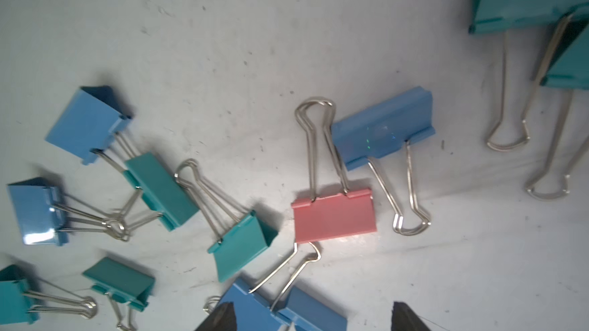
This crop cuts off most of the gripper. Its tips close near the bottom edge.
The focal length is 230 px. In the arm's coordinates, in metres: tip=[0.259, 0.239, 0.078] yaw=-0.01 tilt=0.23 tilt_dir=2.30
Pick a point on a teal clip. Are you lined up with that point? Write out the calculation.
Teal clip: at (239, 245)
Spot straight below the gripper: (329, 237)
Offset right in the image ≈ -0.061 m
Offset up in the image ≈ -0.006 m
Image right, in the arm's axes = (cos(yaw), sin(yaw)) = (cos(-0.01), sin(-0.01)) = (1.000, -0.010)
Image up, in the arm's axes = (-sin(yaw), cos(yaw)) = (0.010, 1.000)
Move = offset right × image right + offset up × image up = -0.061 × (1.000, -0.010) + (-0.006) × (0.010, 1.000) = (-0.061, -0.005) m
New position = tip + move = (0.259, 0.239) + (-0.061, -0.005) = (0.198, 0.234) m
Distance to move = √((-0.061)² + (-0.005)²) = 0.061 m
Lined up (within 0.02 m)? 0.061 ≥ 0.02, so no
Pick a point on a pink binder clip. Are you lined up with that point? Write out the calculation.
Pink binder clip: at (336, 216)
Spot straight below the gripper: (329, 237)
Offset right in the image ≈ 0.005 m
Offset up in the image ≈ 0.020 m
Image right, in the arm's axes = (cos(yaw), sin(yaw)) = (cos(-0.01), sin(-0.01)) = (1.000, -0.010)
Image up, in the arm's axes = (-sin(yaw), cos(yaw)) = (0.010, 1.000)
Move = offset right × image right + offset up × image up = 0.005 × (1.000, -0.010) + 0.020 × (0.010, 1.000) = (0.005, 0.020) m
New position = tip + move = (0.259, 0.239) + (0.005, 0.020) = (0.264, 0.259) m
Distance to move = √(0.005² + 0.020²) = 0.021 m
Lined up (within 0.02 m)? 0.021 ≥ 0.02, so no
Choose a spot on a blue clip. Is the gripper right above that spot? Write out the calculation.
Blue clip: at (92, 118)
Spot straight below the gripper: (329, 237)
Offset right in the image ≈ -0.152 m
Offset up in the image ≈ 0.072 m
Image right, in the arm's axes = (cos(yaw), sin(yaw)) = (cos(-0.01), sin(-0.01)) = (1.000, -0.010)
Image up, in the arm's axes = (-sin(yaw), cos(yaw)) = (0.010, 1.000)
Move = offset right × image right + offset up × image up = -0.152 × (1.000, -0.010) + 0.072 × (0.010, 1.000) = (-0.151, 0.074) m
New position = tip + move = (0.259, 0.239) + (-0.151, 0.074) = (0.108, 0.313) m
Distance to move = √((-0.151)² + 0.074²) = 0.168 m
Lined up (within 0.02 m)? 0.168 ≥ 0.02, so no
